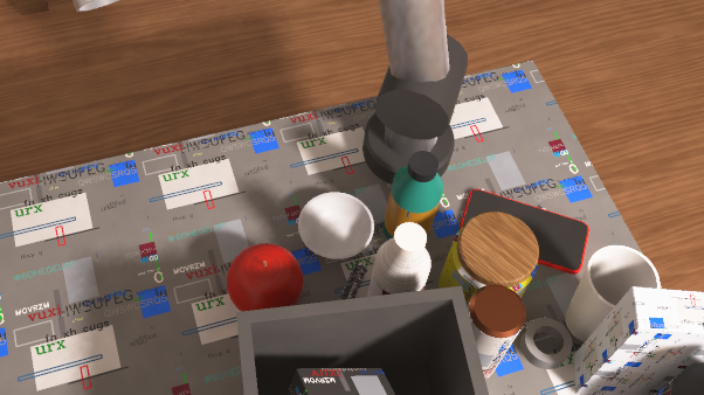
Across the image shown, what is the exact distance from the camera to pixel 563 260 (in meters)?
0.969

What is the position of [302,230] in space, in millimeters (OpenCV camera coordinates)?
(-55, 37, 946)

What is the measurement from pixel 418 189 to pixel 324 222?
0.144 meters

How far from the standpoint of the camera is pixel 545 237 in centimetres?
98.2

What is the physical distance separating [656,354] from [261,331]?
36.1cm

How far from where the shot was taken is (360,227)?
968 millimetres

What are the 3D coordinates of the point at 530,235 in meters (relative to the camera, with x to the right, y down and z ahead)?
(0.179, 0.038, 0.864)

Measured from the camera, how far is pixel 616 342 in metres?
0.791

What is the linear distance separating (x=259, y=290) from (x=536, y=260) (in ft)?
0.908

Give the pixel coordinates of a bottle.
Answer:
[414,194]

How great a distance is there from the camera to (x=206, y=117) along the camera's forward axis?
181.3 cm

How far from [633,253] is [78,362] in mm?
572

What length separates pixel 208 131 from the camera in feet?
5.891

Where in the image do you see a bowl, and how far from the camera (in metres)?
(336, 226), 0.973 metres

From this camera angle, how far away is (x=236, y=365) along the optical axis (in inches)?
34.88

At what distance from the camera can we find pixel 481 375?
2.371 ft
